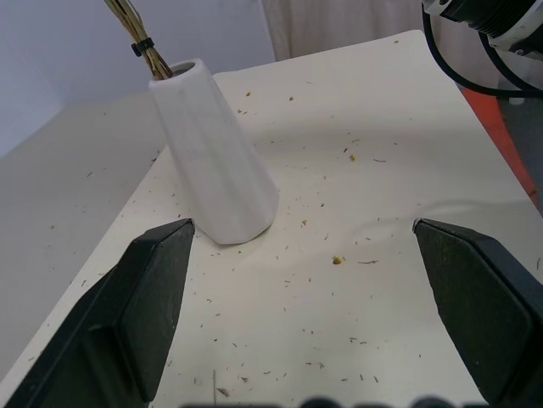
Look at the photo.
Distance of point (522, 211) from the lens?
24.0 centimeters

I'm trying to figure out if point (36, 252) or point (125, 282) is closer to the camera. Which?
point (125, 282)

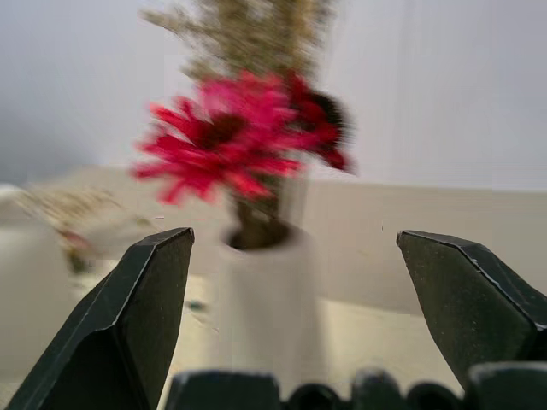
Distance of point (32, 246) from the lens?
25.2 centimeters

I'm trying to figure out if point (449, 395) or point (401, 55) is closer to the camera. Which?
point (449, 395)

